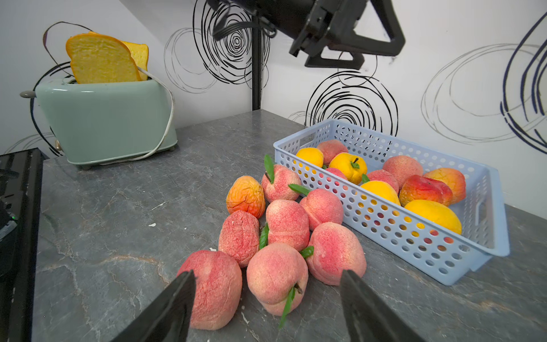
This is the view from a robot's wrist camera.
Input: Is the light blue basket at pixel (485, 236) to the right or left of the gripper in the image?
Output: right
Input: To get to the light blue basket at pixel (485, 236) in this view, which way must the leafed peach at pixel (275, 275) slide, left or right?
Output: right
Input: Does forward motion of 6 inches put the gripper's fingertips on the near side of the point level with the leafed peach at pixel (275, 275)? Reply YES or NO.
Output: NO.
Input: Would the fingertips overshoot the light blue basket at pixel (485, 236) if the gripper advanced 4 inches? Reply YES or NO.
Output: NO.
